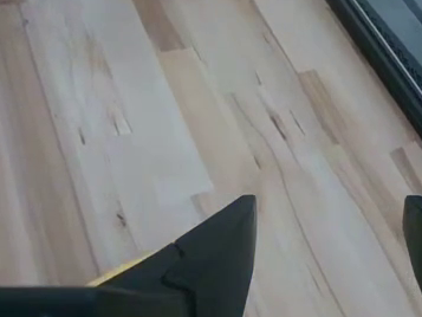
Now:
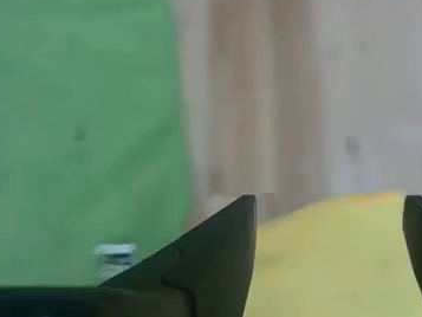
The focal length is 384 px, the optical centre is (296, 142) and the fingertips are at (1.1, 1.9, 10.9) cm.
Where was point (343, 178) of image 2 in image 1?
[115, 250]
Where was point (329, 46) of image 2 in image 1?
[76, 128]
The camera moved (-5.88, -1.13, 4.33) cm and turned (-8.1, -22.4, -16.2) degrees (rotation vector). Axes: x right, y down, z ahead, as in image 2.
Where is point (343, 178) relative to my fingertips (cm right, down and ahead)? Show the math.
Same point in image 1: (115, 250)
Lens distortion: small
With the camera's turn undone = (115, 250) rotated by (8.1, 22.4, 16.2) degrees = (265, 157)
Parallax in x = 265 − 343 = -78 px
Pixels from centre = 265 − 296 = -31 px
Depth = (focal length × move right − pixels from centre × move ahead) / parallax = (384 × (-5.88) − (-31) × 4.33) / (-78) = (-2257.92 − (-134.23)) / (-78) = -2123.69 / (-78) = 27.2 cm
Right of the camera = (x − centre x) × depth / focal length = (343 − 296) × 27.2 / 384 = 3.3 cm
Down from the camera = (y − centre y) × depth / focal length = (178 − 142) × 27.2 / 384 = 2.5 cm
From the fingertips = (right, down, depth) − fingertips = (3.3, 2.5, 27.2) − (1.1, 1.9, 10.9) = (2.2, 0.6, 16.3) cm
Between the fingers? no
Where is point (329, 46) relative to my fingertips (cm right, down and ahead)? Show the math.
Same point in image 1: (76, 128)
Lens distortion: small
With the camera's turn undone = (76, 128) rotated by (8.1, 22.4, 16.2) degrees = (260, 43)
Parallax in x = 260 − 329 = -69 px
Pixels from centre = 260 − 296 = -36 px
Depth = (focal length × move right − pixels from centre × move ahead) / parallax = (384 × (-5.88) − (-36) × 4.33) / (-69) = (-2257.92 − (-155.88)) / (-69) = -2102.04 / (-69) = 30.5 cm
Right of the camera = (x − centre x) × depth / focal length = (329 − 296) × 30.5 / 384 = 2.6 cm
Down from the camera = (y − centre y) × depth / focal length = (46 − 142) × 30.5 / 384 = -7.6 cm
From the fingertips = (right, down, depth) − fingertips = (2.6, -7.6, 30.5) − (1.1, 1.9, 10.9) = (1.5, -9.5, 19.6) cm
Between the fingers? no
